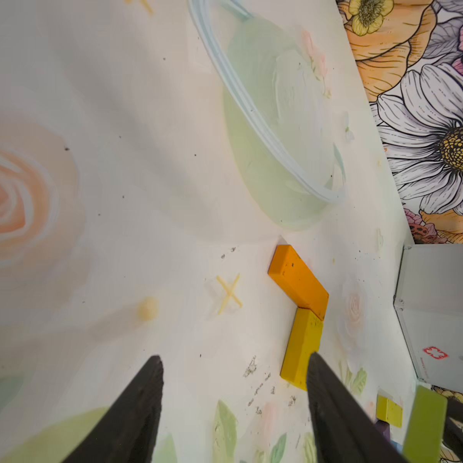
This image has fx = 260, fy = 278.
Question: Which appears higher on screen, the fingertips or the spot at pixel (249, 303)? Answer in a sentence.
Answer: In the picture, the spot at pixel (249, 303) appears higher than the fingertips.

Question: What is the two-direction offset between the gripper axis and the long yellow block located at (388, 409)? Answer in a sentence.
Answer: 8.8 inches right and 12.3 inches down should do it.

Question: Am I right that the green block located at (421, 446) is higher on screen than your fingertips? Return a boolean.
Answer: False.

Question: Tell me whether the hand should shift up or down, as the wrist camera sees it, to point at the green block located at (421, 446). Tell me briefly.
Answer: Down, in the camera frame.

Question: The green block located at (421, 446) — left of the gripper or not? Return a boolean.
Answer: false

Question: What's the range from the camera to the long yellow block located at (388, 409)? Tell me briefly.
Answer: Maybe 15.1 inches.

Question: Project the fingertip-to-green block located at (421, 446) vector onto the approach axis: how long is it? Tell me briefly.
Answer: Close to 0.6 inches.

